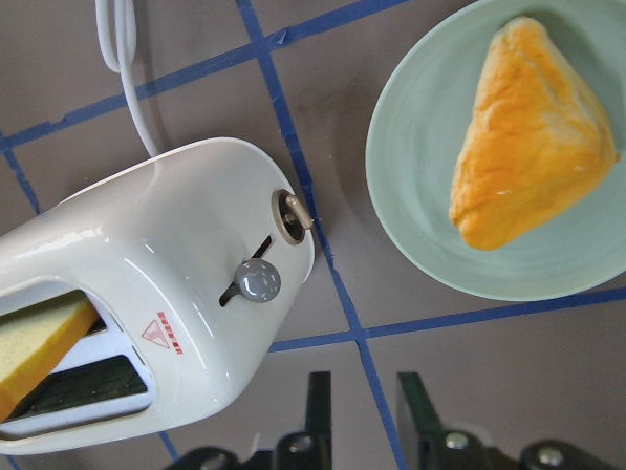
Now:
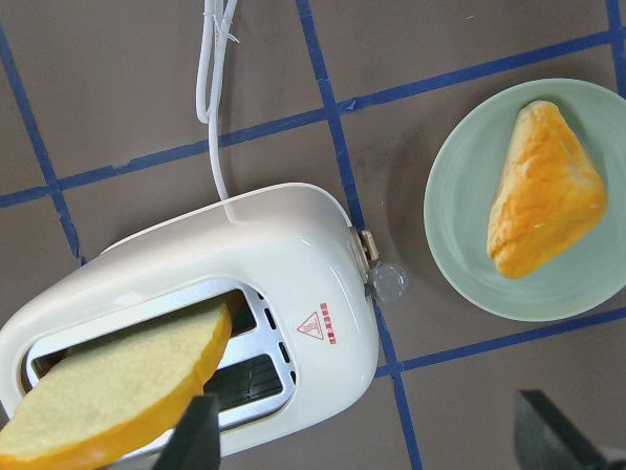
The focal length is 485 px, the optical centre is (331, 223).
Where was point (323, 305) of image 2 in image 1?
[161, 314]
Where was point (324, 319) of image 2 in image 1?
[165, 328]
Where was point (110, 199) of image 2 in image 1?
[55, 156]
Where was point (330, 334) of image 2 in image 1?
[175, 343]
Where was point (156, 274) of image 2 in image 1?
[1, 270]
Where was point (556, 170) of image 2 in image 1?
[528, 120]
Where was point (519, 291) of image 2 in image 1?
[499, 261]
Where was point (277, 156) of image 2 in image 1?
[206, 105]
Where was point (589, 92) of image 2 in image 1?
[594, 1]
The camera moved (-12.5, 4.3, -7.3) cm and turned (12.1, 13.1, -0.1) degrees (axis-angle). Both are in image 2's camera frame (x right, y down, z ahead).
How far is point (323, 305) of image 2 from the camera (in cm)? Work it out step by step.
Same point in image 1: (161, 314)
Lens distortion: small
Corrected for the turn = (161, 314) rotated by (-12.1, -13.1, 0.1) degrees = (4, 445)
Parallax in x = 4 - 323 = -319 px
Pixels from centre = 4 - 331 = -327 px
Depth = (focal length · move right - pixels from centre · move ahead) / parallax = (485 · (-12.5) - (-327) · (-7.3)) / (-319) = (-6062.5 - 2387.1) / (-319) = -8449.6 / (-319) = 26.5 cm
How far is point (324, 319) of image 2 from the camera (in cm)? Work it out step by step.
Same point in image 1: (165, 328)
Lens distortion: small
Corrected for the turn = (165, 328) rotated by (-12.1, -13.1, 0.1) degrees = (7, 463)
Parallax in x = 7 - 324 = -317 px
Pixels from centre = 7 - 331 = -324 px
Depth = (focal length · move right - pixels from centre · move ahead) / parallax = (485 · (-12.5) - (-324) · (-7.3)) / (-317) = (-6062.5 - 2365.2) / (-317) = -8427.7 / (-317) = 26.6 cm
